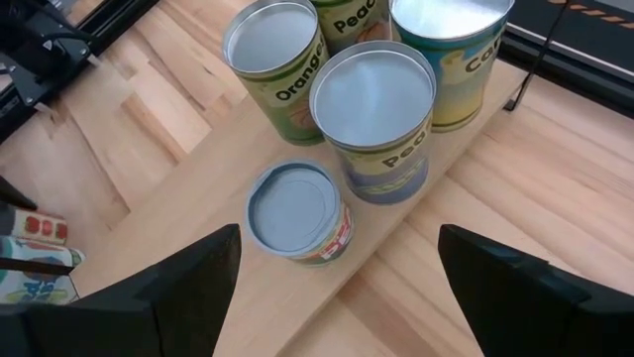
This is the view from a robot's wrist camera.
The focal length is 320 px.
Q: Find the distance between the point at (364, 106) and the point at (107, 69). In centimeters, please. Answer in JSON.
A: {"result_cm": 49.0}
Q: Which of the two, the point at (107, 69) or the point at (351, 248), is further from the camera? Answer in JSON.
A: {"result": "point at (107, 69)"}
Q: I'd like the distance from the camera to the point at (296, 28). In centimeters, please. Answer in JSON.
A: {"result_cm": 21.0}
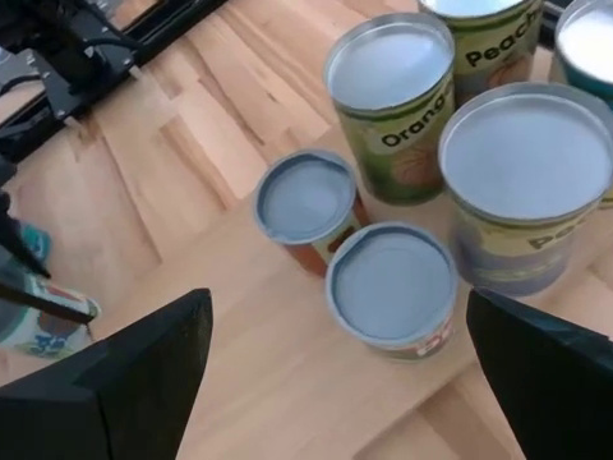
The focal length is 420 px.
Q: Find the distance between the point at (239, 208) and the point at (405, 161). In centimeters, please. Answer in JSON.
A: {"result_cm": 14.4}
Q: Which of the two, the point at (597, 134) or the point at (193, 390), is further from the camera? Answer in JSON.
A: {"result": "point at (597, 134)"}
Q: I'd like the distance from the camera to the point at (405, 161). In centimeters, please. Answer in JSON.
A: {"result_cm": 24.2}
